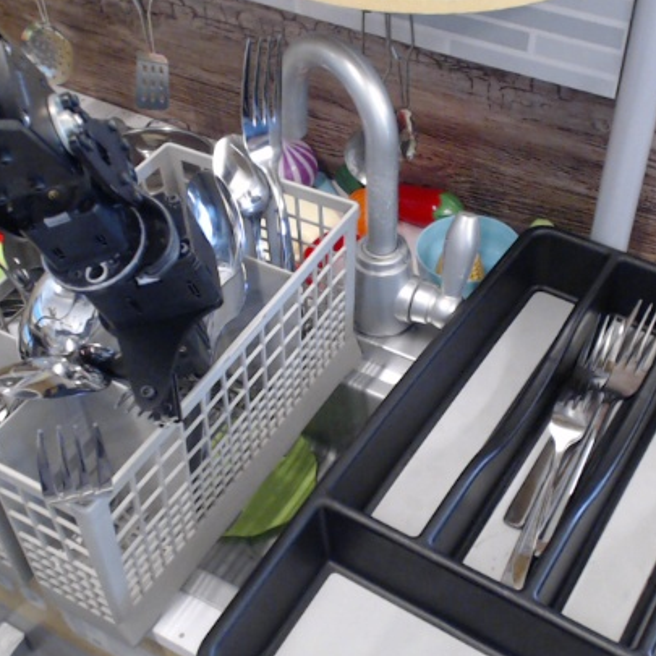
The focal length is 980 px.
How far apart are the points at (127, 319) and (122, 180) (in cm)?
7.3
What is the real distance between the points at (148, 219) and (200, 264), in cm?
2.6
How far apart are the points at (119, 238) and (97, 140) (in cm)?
4.1
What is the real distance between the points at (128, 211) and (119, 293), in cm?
3.9
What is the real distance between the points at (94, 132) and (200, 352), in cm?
13.7
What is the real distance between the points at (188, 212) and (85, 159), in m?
0.077
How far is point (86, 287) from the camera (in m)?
0.361
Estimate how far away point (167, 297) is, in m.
0.390
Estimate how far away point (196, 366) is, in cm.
43.7
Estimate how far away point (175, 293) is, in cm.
38.9
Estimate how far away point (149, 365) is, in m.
0.396
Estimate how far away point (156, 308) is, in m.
0.396
